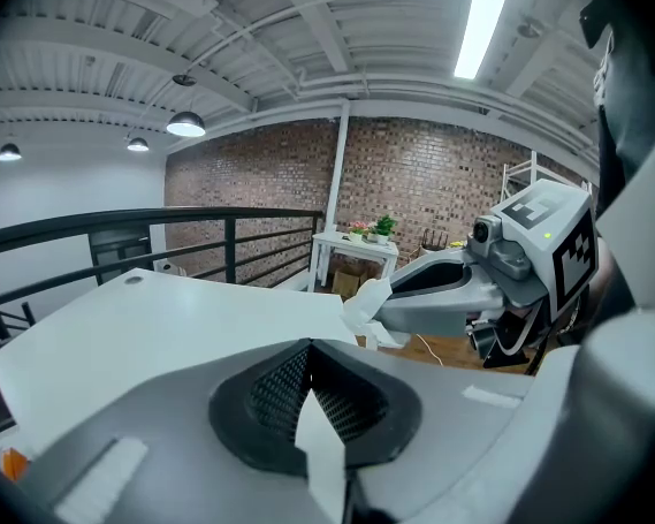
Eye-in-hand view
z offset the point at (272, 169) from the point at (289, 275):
0.53 m
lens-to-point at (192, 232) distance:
3.58 m
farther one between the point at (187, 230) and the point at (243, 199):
the point at (187, 230)
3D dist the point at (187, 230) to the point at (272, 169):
3.02 m
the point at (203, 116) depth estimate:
2.64 m
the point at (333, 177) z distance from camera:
2.18 m
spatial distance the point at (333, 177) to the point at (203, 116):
3.60 m
